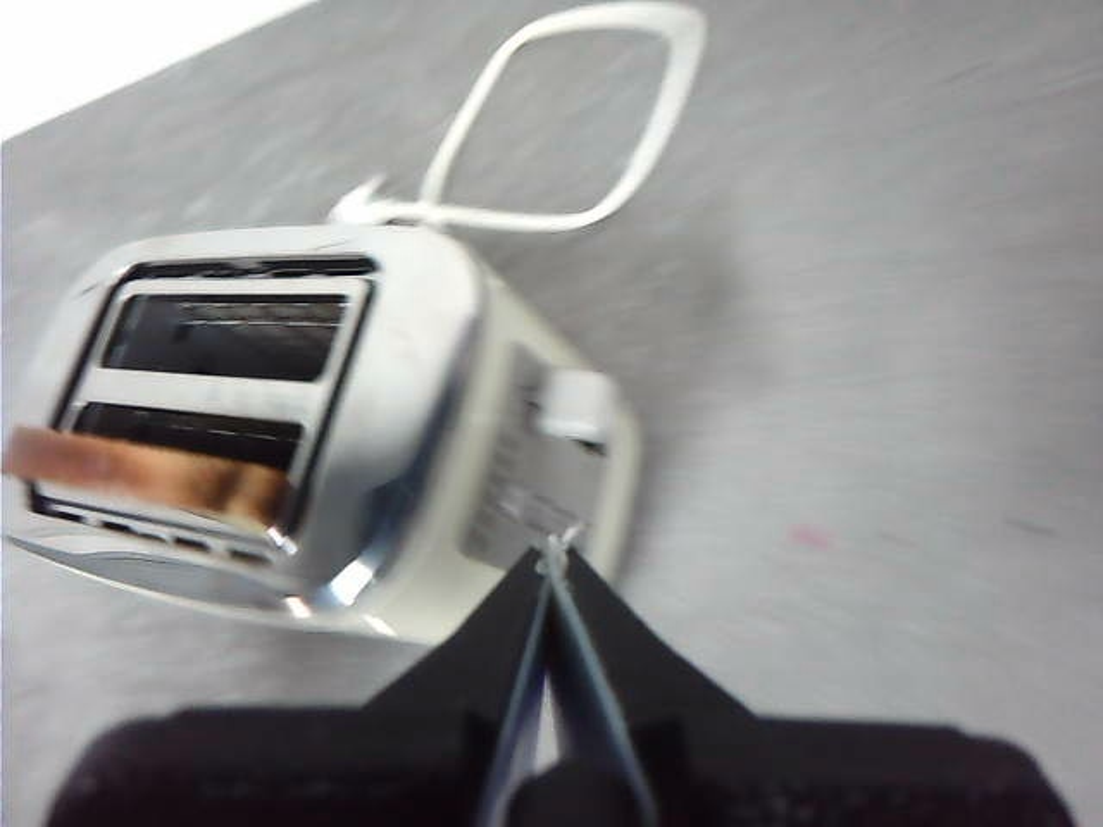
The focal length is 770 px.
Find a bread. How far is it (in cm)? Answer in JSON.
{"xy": [145, 472], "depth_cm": 28.3}
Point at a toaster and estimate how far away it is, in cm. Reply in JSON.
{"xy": [330, 431], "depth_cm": 27.4}
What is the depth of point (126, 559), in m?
0.296
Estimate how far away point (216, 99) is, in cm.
72.1
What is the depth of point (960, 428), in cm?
35.9
